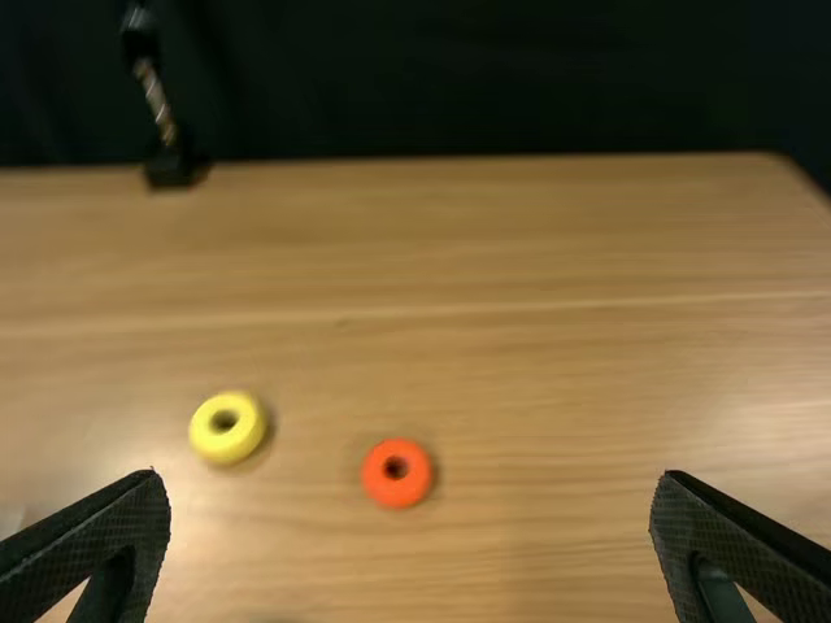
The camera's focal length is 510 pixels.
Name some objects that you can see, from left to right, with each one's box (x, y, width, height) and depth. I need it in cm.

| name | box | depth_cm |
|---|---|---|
| black curtain | [0, 0, 831, 188] | 58.9 |
| black clamp | [121, 1, 85, 187] | 52.3 |
| yellow ring | [190, 392, 76, 73] | 34.4 |
| red ring | [362, 437, 70, 72] | 32.1 |

